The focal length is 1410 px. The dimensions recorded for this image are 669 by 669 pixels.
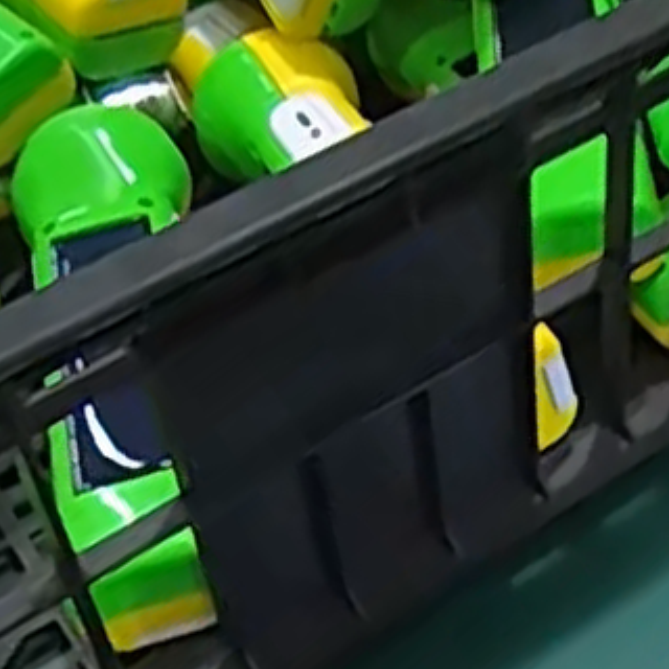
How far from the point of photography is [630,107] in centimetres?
29.8

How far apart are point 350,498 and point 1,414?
9.4cm

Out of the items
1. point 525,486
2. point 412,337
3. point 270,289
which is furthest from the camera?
point 525,486

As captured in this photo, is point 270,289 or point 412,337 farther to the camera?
point 412,337

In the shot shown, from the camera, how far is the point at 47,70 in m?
0.429

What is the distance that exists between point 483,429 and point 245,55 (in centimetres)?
16.6

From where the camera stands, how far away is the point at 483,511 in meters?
0.345

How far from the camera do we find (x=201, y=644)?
33.7 cm

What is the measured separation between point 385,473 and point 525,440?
4.6 centimetres

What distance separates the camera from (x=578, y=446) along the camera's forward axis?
1.194ft

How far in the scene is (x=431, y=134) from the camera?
0.846 feet

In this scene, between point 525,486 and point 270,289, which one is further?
point 525,486

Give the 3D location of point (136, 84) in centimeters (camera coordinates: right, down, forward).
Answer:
(-6.4, -8.1, 45.5)

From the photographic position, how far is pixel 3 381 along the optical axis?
0.760 feet

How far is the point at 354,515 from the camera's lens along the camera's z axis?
0.323 m

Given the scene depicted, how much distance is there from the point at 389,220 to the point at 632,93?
0.064 meters

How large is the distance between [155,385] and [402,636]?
0.102 meters

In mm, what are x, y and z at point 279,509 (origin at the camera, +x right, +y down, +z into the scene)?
(-12, 38, 309)

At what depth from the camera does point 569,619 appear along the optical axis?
1.113 feet

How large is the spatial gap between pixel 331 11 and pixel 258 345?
184 millimetres

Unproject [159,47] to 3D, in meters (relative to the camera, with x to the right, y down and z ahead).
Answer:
(-0.057, -0.094, 0.456)

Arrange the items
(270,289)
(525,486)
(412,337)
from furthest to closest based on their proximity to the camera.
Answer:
(525,486) → (412,337) → (270,289)
